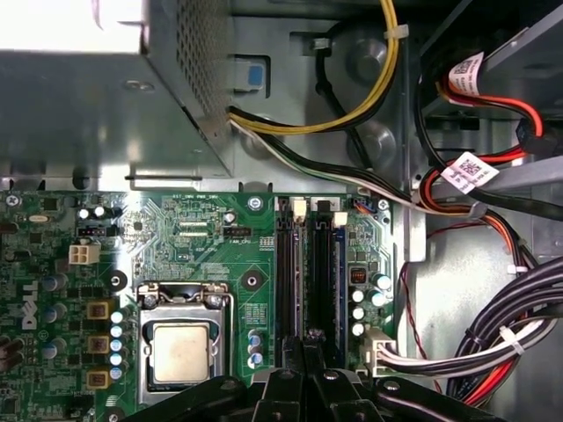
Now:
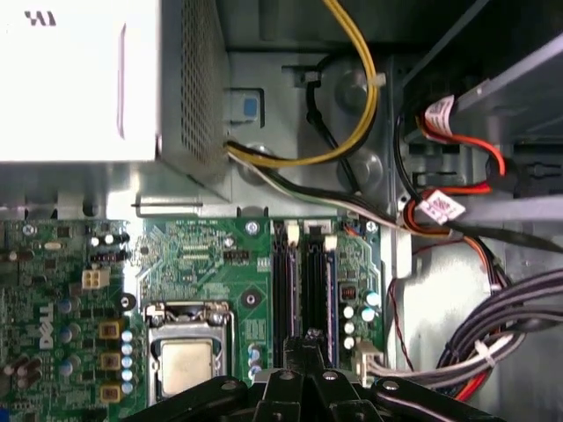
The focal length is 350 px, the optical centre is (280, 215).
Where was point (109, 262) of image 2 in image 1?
[99, 237]
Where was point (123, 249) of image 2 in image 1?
[115, 223]
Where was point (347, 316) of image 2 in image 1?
[356, 300]
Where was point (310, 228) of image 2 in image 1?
[318, 203]
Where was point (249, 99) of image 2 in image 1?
[254, 67]
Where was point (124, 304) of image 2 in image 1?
[114, 283]
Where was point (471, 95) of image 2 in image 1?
[503, 50]
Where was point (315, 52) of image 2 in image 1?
[325, 19]
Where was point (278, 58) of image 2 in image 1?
[286, 24]
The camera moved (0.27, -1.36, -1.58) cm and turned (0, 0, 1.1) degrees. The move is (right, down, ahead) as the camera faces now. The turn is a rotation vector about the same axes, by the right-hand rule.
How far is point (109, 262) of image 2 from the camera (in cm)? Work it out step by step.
In image 1: (99, 237)
Lens distortion: small
With the camera's turn undone = (99, 237) rotated by (0, 0, -1.1) degrees = (99, 240)
Parallax in y = 240 − 262 = -22 px
Pixels from centre = 240 − 215 = 25 px
Depth = (focal length × move down − pixels from centre × move ahead) / parallax = (350 × (-1.36) − 25 × (-1.58)) / (-22) = (-476 − (-39.5)) / (-22) = -436.5 / (-22) = 19.8 cm
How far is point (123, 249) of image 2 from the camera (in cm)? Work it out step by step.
In image 1: (115, 223)
Lens distortion: small
With the camera's turn undone = (115, 223) rotated by (0, 0, -1.1) degrees = (115, 226)
Parallax in y = 226 − 249 = -23 px
Pixels from centre = 226 − 215 = 11 px
Depth = (focal length × move down − pixels from centre × move ahead) / parallax = (350 × (-1.36) − 11 × (-1.58)) / (-23) = (-476 − (-17.38)) / (-23) = -458.62 / (-23) = 19.9 cm
